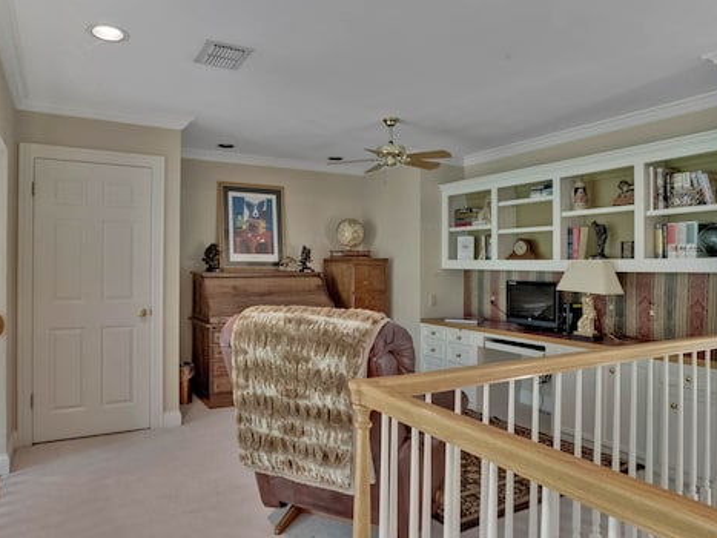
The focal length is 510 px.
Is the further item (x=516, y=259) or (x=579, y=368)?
(x=516, y=259)

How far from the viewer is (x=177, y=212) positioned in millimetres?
3810

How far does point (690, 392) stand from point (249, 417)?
2647mm

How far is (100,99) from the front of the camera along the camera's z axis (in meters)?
3.25

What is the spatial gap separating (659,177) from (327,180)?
3.14 metres

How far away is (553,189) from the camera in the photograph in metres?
4.25

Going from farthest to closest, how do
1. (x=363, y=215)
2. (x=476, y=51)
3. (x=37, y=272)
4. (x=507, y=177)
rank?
(x=363, y=215) > (x=507, y=177) > (x=37, y=272) > (x=476, y=51)

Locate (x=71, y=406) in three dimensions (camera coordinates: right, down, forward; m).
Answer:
(-2.05, 0.98, 3.45)

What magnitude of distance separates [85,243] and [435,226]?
325cm

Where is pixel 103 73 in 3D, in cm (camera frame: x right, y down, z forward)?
(-149, -114, 282)

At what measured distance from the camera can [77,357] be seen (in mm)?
3474

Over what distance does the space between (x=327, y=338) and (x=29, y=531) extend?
5.61 feet

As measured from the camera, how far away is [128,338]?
12.0 ft

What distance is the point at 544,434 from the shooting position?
4058 mm

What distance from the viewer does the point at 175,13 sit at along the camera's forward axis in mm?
2189

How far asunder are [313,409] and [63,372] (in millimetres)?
2263

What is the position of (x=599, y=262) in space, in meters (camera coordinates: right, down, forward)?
(1.71, -0.05, 3.79)

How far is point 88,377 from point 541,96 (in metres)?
3.69

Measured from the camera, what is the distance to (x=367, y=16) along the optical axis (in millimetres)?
2289

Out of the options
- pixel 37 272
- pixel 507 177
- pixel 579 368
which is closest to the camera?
pixel 579 368

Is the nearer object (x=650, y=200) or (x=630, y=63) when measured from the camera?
(x=630, y=63)

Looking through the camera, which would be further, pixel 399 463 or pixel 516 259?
pixel 516 259

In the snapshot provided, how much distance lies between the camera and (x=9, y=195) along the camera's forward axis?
3.06m
